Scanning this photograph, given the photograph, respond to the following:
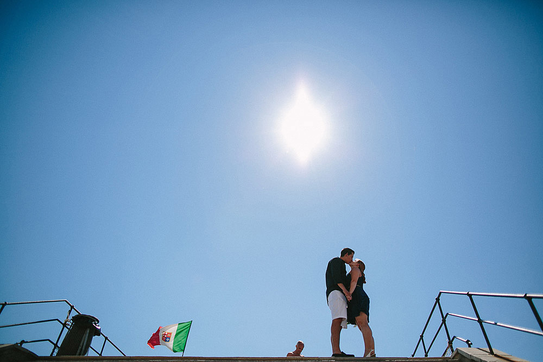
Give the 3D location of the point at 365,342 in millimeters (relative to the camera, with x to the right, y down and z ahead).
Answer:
(1520, 2627, 4656)

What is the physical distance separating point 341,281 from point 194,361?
2.64m

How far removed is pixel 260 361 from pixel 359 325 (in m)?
1.82

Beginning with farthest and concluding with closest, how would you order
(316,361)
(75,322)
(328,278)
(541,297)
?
(75,322) > (328,278) > (316,361) > (541,297)

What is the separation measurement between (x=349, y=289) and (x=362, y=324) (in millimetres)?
567

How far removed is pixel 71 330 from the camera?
7.76 metres

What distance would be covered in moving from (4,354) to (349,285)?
544 cm

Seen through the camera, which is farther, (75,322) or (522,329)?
(75,322)

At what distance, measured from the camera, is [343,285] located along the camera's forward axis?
505 cm

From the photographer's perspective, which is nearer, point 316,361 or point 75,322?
point 316,361

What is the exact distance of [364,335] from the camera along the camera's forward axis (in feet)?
15.4

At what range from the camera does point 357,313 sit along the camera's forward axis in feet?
15.8

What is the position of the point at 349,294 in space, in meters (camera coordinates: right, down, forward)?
(1.34, 1.94, 4.91)

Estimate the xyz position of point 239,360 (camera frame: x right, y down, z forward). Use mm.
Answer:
(-472, 2662, 4262)

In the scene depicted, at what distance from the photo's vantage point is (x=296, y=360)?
4.13 metres

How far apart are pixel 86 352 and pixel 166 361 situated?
18.1 feet

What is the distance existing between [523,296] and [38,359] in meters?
6.58

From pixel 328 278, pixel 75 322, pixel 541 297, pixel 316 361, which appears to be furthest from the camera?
pixel 75 322

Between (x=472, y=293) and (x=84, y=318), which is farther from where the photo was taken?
(x=84, y=318)

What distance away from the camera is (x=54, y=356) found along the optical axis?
4402 mm

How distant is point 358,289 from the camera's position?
5035mm

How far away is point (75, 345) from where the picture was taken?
757cm

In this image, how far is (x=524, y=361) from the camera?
11.1 ft
